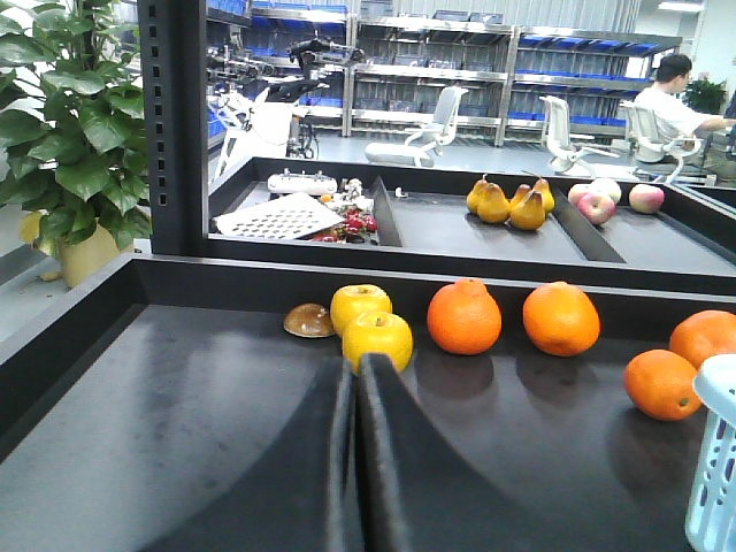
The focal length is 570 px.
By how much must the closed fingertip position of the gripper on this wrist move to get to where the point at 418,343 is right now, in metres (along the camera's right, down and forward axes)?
(0.080, 0.092, 0.647)

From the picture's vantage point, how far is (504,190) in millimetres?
1539

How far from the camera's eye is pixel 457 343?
28.28 inches

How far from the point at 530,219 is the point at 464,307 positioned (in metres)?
0.64

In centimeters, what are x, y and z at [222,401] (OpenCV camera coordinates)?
(-14.5, 15.8, 60.6)

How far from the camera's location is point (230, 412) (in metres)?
0.59

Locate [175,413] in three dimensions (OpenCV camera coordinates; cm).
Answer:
(-18.6, 16.2, 57.8)

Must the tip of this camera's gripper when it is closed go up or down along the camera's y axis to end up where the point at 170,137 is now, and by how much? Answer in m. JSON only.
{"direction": "up", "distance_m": 0.189}

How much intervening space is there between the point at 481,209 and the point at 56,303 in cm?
95.3

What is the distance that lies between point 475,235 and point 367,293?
0.57 meters

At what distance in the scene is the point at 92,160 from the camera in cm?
209.6

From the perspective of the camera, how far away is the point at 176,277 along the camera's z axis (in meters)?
0.80

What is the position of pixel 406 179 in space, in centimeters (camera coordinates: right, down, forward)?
(13.2, -20.3, 157.1)

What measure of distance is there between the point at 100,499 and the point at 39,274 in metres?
2.34

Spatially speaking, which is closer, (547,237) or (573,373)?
(573,373)

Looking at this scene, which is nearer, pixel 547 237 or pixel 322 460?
pixel 322 460

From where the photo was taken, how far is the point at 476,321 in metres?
0.71

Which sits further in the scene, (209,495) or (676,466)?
(676,466)

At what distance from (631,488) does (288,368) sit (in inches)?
14.79

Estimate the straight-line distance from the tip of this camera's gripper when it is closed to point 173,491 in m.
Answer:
0.43

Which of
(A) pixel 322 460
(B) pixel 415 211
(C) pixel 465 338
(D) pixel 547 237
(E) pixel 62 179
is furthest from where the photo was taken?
(E) pixel 62 179

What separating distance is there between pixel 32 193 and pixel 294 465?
2.34 meters

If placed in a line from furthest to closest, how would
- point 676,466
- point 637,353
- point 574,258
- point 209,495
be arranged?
point 574,258, point 637,353, point 676,466, point 209,495

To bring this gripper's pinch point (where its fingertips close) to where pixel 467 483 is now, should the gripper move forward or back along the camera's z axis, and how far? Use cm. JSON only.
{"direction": "back", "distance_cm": 4.7}

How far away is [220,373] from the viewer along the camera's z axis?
25.86 inches

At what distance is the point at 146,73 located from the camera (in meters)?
0.75

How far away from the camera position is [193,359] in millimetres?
679
